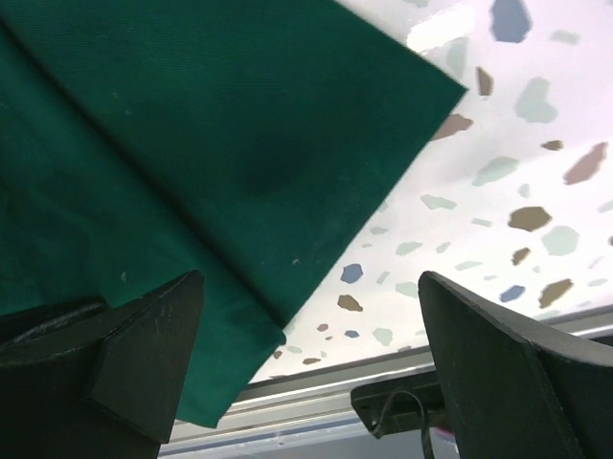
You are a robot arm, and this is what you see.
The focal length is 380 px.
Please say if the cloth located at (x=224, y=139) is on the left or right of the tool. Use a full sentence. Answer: Horizontally, the cloth is offset from the gripper to the left.
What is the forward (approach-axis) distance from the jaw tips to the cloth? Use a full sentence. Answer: In the gripper's forward direction, the gap from the tips to the cloth measures 0.053 m.
